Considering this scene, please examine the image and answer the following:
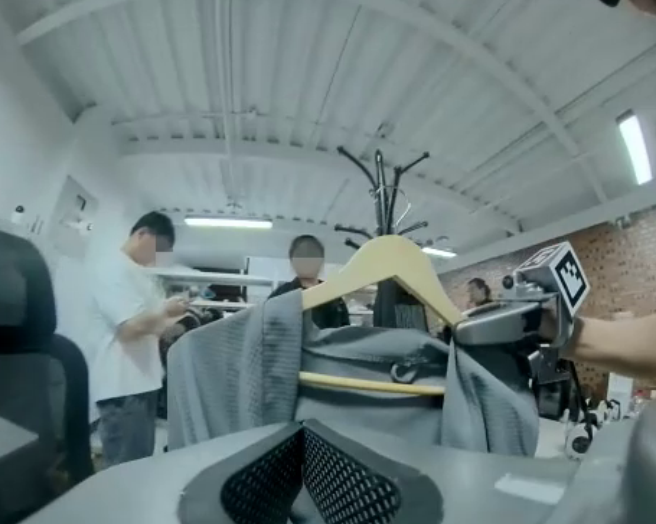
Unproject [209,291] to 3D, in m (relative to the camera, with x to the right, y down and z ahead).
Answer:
(-1.742, 0.393, 2.905)

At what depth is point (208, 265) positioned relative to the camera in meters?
3.89

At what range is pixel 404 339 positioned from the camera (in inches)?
8.36

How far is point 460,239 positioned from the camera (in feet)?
12.72

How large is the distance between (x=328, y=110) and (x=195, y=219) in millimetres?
1988

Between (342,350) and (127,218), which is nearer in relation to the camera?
(342,350)

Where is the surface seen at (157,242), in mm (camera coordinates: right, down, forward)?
(-710, -113, 769)

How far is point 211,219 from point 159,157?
38.24 inches

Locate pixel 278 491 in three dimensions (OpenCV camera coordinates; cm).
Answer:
(-1.8, 9.9, 6.1)

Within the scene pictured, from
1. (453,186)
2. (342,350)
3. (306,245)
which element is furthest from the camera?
(453,186)

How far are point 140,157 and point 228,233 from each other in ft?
6.46

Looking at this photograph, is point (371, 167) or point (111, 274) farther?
point (371, 167)

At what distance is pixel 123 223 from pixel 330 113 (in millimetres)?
2334

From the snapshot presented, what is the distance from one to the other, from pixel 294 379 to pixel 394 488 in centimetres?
14.8

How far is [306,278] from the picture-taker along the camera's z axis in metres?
1.18

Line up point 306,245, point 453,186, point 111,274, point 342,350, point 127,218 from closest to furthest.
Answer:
point 342,350
point 111,274
point 306,245
point 127,218
point 453,186

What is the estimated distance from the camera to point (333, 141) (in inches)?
80.65

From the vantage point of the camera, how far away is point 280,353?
18.0cm

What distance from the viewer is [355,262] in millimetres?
221

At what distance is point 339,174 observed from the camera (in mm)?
2519

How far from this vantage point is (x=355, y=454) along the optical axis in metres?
0.06

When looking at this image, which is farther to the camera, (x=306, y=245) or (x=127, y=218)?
(x=127, y=218)

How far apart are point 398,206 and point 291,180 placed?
1504 millimetres
